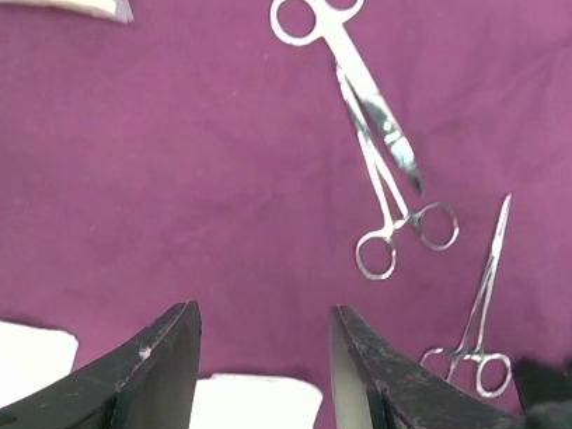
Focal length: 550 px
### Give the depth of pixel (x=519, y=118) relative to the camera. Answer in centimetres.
32.5 cm

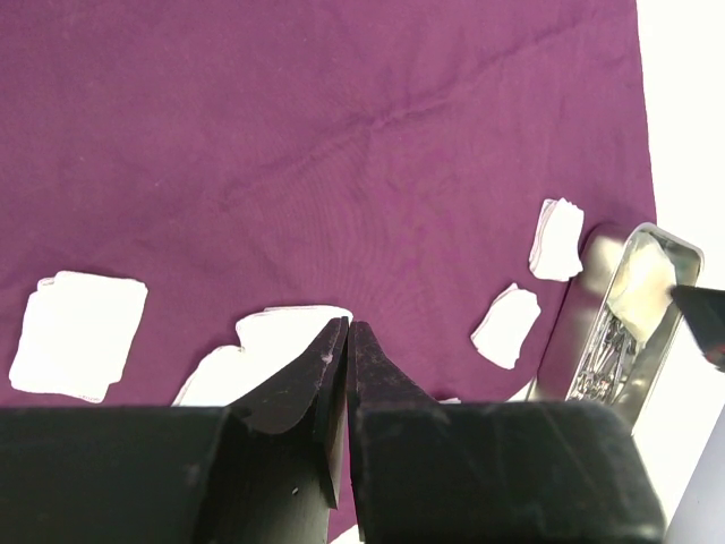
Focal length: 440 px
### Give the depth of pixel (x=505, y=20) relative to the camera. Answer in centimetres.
34.6 cm

